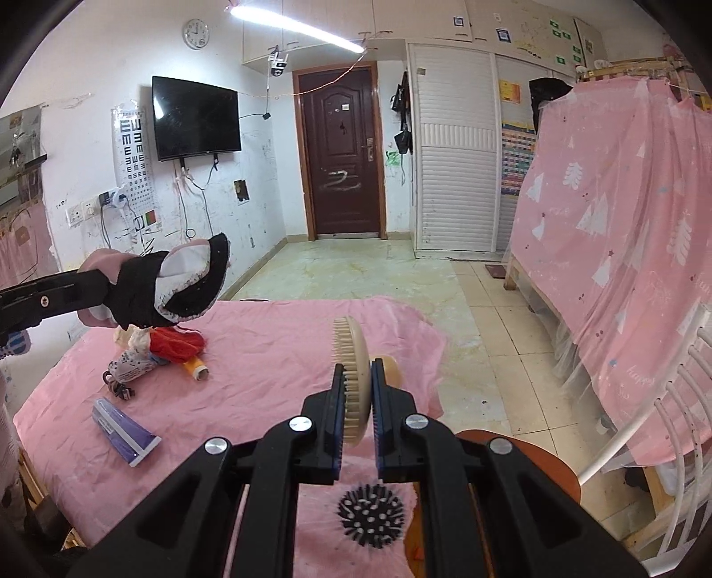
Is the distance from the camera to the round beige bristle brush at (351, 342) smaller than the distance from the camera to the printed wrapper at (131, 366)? yes
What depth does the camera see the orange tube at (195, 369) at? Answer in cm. It's 25.3cm away.
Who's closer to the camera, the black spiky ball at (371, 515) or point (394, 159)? The black spiky ball at (371, 515), it seems.
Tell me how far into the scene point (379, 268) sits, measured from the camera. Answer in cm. Roughly 232.4cm.
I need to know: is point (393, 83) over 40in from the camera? yes
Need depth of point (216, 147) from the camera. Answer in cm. Roughly 152.4cm from the viewpoint.
